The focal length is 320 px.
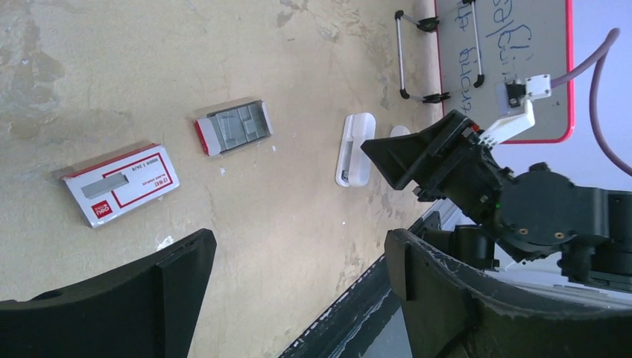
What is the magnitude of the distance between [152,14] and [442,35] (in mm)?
576

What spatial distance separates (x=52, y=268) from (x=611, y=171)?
0.894 m

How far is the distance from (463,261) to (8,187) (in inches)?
22.98

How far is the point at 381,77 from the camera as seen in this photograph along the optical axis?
0.543 meters

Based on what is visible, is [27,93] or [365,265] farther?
[365,265]

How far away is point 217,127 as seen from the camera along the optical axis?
296 millimetres

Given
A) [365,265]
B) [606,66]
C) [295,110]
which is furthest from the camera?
[606,66]

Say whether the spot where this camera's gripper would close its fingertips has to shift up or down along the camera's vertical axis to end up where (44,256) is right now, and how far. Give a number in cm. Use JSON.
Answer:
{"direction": "down", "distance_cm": 2.4}

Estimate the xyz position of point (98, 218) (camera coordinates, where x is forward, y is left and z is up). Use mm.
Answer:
(219, 154, -25)

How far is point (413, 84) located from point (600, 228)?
1.538 ft

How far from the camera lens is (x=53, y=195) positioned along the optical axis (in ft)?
0.696

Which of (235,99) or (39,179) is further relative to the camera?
(235,99)

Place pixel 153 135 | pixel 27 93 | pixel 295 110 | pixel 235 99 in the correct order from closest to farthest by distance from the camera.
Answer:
pixel 27 93 < pixel 153 135 < pixel 235 99 < pixel 295 110

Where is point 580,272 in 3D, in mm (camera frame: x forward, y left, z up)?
(275, -225, -79)

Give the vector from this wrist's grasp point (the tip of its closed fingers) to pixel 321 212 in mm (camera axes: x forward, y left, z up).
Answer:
(277, -9, -15)

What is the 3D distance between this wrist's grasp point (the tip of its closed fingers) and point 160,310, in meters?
0.068

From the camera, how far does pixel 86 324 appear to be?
66mm

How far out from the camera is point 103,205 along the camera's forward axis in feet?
0.726

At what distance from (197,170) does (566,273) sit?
34.6 cm

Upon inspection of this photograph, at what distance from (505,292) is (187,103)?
281 mm

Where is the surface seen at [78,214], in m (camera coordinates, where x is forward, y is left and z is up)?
(0.223, 0.171, -0.023)

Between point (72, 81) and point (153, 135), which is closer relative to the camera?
point (72, 81)

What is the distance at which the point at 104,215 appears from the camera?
0.727 feet

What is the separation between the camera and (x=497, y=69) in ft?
1.707

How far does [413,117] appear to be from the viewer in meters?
0.642

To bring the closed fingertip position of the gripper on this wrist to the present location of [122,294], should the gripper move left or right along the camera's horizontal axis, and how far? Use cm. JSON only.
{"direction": "left", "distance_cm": 4.1}

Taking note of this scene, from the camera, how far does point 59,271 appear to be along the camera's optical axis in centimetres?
21.5
